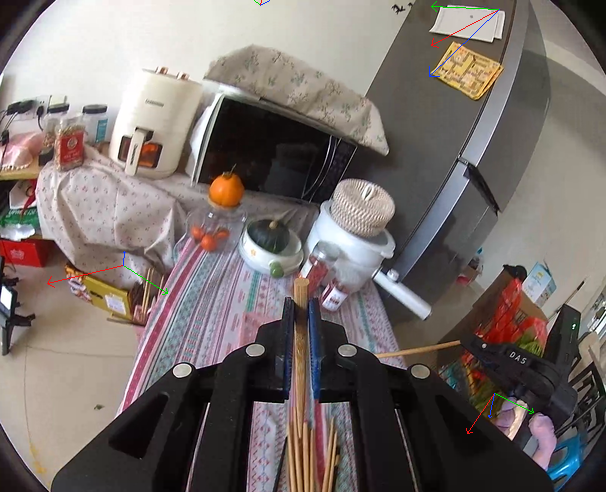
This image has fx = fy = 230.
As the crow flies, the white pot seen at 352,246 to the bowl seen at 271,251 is 20 centimeters.
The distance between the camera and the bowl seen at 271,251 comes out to 58 centimeters.
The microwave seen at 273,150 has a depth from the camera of 62 centimeters.
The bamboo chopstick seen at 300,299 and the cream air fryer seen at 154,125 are 63 centimeters apart.
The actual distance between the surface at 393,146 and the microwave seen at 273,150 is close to 49 centimeters.
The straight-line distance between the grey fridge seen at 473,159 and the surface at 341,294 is 59 centimeters.
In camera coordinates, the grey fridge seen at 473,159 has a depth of 55 centimeters.
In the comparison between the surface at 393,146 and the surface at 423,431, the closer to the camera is the surface at 423,431.
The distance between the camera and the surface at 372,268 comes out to 64 centimeters.
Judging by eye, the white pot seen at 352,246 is 58 centimeters from the camera.
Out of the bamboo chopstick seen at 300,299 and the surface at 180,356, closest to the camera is the bamboo chopstick seen at 300,299.
